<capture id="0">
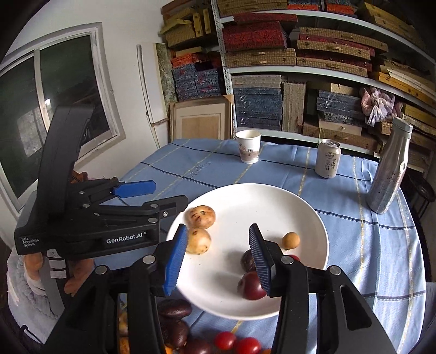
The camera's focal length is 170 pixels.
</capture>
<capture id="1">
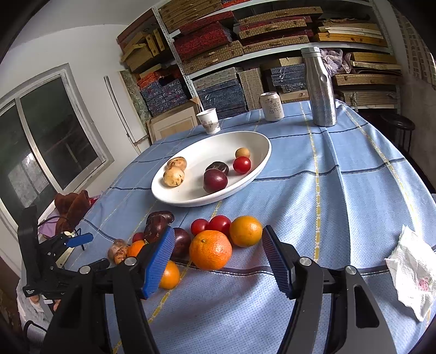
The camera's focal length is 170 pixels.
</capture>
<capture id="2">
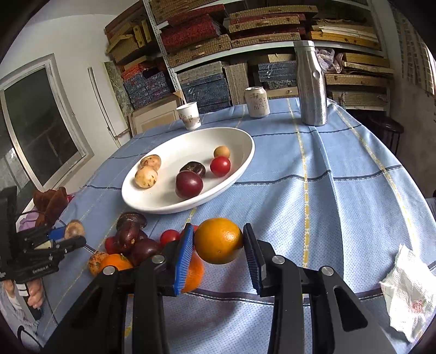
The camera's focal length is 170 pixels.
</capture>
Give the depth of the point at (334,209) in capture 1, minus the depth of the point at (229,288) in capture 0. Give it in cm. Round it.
-3

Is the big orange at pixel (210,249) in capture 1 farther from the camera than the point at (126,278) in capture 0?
yes

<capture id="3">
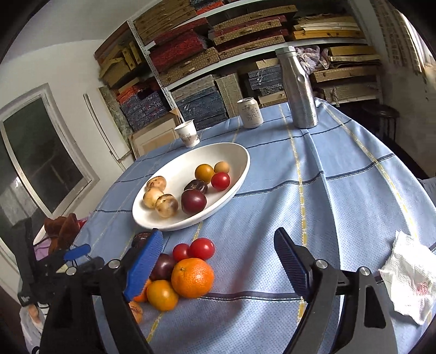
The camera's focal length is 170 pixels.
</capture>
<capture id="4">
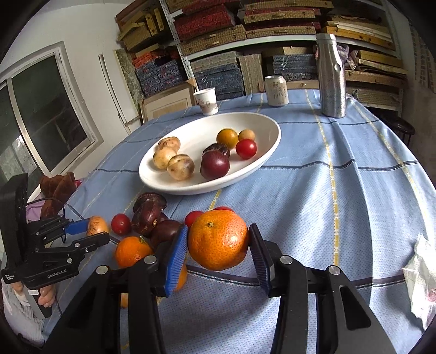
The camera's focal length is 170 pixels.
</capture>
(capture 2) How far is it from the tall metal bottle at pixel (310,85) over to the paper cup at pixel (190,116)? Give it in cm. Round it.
37

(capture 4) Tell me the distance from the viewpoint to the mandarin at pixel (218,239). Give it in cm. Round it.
10

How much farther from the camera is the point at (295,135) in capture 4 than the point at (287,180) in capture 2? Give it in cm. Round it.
7

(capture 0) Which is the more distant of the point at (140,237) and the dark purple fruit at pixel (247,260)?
dark purple fruit at pixel (247,260)

